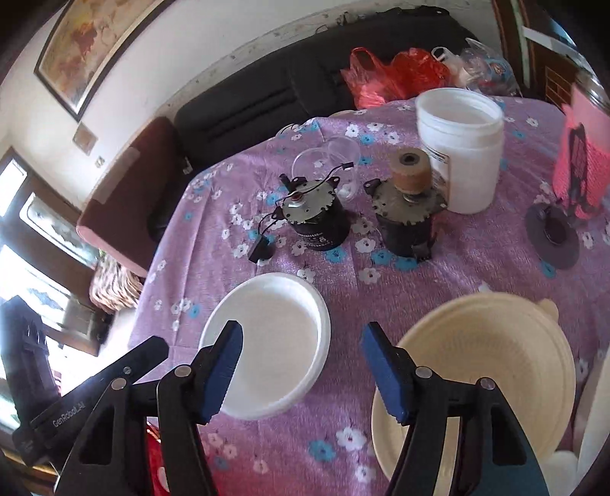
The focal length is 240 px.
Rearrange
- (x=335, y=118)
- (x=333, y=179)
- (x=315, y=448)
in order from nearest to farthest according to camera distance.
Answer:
(x=315, y=448) → (x=333, y=179) → (x=335, y=118)

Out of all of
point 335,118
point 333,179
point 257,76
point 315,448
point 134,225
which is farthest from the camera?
point 134,225

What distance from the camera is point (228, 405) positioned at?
15.7 cm

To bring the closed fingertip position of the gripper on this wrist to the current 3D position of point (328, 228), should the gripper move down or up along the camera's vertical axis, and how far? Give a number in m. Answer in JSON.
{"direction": "up", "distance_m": 0.071}

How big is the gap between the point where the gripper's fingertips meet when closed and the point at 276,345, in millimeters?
99

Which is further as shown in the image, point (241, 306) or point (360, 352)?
point (241, 306)

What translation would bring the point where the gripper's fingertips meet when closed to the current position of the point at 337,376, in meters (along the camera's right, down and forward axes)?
(0.030, 0.061, 0.054)

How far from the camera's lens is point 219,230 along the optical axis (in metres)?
0.362

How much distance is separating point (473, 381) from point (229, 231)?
0.356m

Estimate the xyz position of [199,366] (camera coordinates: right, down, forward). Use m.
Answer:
(-0.040, 0.040, 0.079)

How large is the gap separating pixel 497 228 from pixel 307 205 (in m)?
0.196

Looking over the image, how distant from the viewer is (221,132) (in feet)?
3.754

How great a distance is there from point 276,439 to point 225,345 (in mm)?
152

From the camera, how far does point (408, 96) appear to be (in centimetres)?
64.8

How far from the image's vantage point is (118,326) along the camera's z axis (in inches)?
71.97

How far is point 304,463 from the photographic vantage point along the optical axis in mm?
152

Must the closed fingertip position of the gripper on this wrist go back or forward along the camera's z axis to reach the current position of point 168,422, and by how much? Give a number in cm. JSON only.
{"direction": "back", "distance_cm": 7.9}

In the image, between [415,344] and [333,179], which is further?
[333,179]

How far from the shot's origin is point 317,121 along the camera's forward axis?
36.8 cm

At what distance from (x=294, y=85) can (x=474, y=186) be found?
3.628 feet

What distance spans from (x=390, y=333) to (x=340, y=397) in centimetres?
7.0

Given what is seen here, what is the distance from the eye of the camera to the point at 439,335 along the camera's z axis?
0.441 feet

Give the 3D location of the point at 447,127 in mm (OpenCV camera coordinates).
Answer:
(113, -106, 133)

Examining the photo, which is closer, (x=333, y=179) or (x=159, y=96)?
(x=333, y=179)

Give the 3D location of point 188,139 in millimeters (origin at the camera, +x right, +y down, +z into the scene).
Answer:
(-693, -767, 1183)

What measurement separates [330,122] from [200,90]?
1.363 m

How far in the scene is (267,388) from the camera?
0.186m
